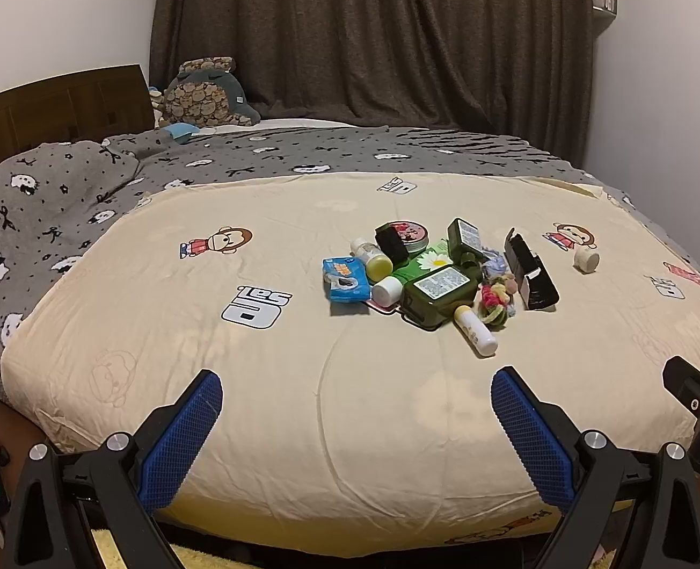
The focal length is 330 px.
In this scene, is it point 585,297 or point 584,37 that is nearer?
point 585,297

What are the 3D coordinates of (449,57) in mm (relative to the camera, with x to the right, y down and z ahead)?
(481, -1112, 1290)

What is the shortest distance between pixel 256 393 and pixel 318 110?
1.596 metres

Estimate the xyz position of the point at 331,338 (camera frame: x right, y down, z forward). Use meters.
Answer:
(-0.017, 0.050, 0.302)

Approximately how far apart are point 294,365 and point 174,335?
0.462 feet

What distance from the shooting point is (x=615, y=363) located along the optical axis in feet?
0.809

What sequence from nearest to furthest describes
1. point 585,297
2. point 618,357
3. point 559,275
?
point 618,357, point 585,297, point 559,275

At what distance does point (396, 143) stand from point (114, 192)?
0.874 metres

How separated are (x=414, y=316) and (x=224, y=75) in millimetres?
1720

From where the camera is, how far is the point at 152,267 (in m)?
0.418

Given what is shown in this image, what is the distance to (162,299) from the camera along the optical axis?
356 mm

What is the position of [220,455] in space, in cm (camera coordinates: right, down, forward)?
(-10.2, 13.4, 22.1)

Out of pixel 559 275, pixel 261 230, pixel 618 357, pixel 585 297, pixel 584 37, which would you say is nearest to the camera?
pixel 618 357

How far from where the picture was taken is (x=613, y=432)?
0.661 feet

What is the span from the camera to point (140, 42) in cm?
116.6

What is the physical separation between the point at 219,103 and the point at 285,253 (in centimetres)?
145.5

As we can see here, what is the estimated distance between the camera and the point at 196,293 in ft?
1.195

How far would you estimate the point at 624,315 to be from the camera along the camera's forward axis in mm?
300

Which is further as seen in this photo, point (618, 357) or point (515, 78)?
point (515, 78)

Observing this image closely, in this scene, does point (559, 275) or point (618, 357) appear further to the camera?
point (559, 275)

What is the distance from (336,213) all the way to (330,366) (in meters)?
0.324

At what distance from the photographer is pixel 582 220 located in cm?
52.6

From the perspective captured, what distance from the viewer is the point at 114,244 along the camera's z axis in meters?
0.484
